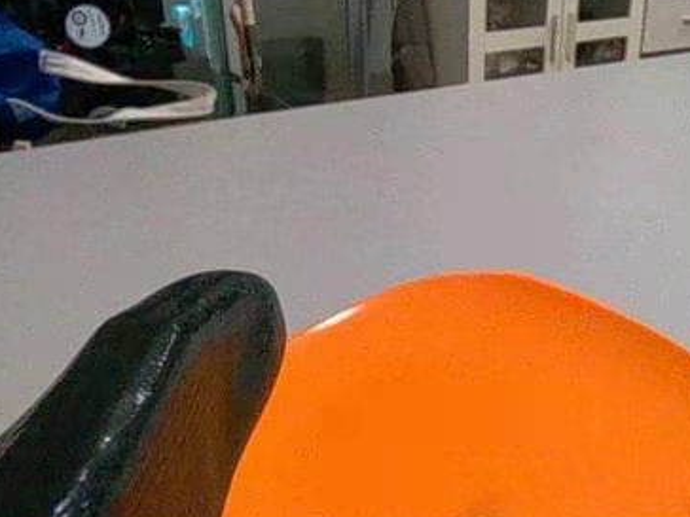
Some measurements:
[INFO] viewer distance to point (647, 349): 33.7 cm.
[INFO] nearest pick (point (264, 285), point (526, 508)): Point (264, 285).
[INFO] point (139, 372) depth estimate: 7.4 cm.
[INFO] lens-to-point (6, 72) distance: 85.7 cm.
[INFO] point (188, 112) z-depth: 83.6 cm.
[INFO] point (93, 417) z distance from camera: 6.9 cm.
